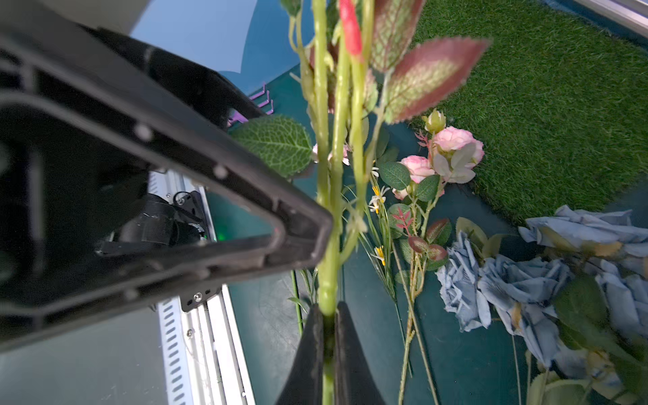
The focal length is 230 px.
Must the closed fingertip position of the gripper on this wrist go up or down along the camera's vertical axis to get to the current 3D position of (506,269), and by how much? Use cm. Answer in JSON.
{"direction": "down", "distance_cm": 3.0}

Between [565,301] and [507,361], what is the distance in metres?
0.110

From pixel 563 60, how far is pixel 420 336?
0.462m

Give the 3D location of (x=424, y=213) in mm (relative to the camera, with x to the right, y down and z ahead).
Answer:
(146, 26, 327)

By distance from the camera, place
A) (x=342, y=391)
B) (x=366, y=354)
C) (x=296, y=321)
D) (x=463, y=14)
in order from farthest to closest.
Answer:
(x=463, y=14)
(x=296, y=321)
(x=366, y=354)
(x=342, y=391)

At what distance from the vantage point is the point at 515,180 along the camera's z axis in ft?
1.066

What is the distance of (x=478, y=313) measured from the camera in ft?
0.851

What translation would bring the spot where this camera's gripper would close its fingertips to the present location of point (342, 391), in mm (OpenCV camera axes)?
(5, 0, -34)

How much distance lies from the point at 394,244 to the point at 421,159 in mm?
125

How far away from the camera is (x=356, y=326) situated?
31.8cm

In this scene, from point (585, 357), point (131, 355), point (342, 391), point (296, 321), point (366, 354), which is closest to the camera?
point (342, 391)

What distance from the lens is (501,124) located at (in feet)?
1.174

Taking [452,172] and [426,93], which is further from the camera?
[452,172]

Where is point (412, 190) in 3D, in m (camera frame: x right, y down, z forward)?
(0.130, -0.005, 0.331)

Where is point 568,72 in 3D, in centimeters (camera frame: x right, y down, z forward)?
(38.9, -17.9, 35.8)

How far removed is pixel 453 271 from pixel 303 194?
0.289 m

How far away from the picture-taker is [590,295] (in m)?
0.198

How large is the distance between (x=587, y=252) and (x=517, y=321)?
0.093 m

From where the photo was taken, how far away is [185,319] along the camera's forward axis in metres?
0.384

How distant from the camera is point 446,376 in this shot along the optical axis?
0.275m

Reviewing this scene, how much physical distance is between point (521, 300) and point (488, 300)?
28mm

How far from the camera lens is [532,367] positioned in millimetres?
256

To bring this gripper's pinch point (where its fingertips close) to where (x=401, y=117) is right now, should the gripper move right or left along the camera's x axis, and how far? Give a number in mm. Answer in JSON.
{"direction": "right", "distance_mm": 27}

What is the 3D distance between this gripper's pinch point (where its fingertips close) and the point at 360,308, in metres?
0.256

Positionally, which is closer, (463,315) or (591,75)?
(463,315)

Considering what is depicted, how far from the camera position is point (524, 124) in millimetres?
349

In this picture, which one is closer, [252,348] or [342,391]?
[342,391]
